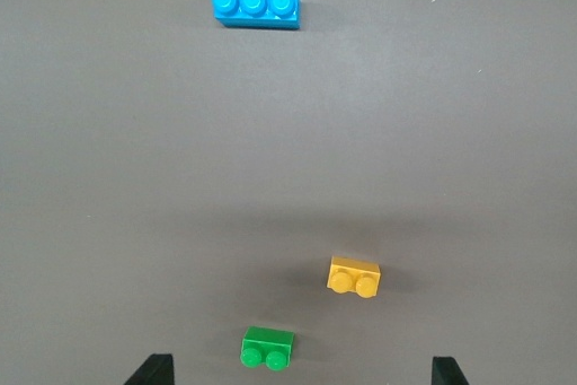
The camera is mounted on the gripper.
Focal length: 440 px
> Do you need to move left to be aligned with the green two-stud brick at x=268, y=348? (Y/N)
Y
> Is the yellow block at x=354, y=277 to the gripper's left or to its right?
right
> Is the blue three-stud brick at x=257, y=6 leftwards compared to the claw? (Y/N)
Y
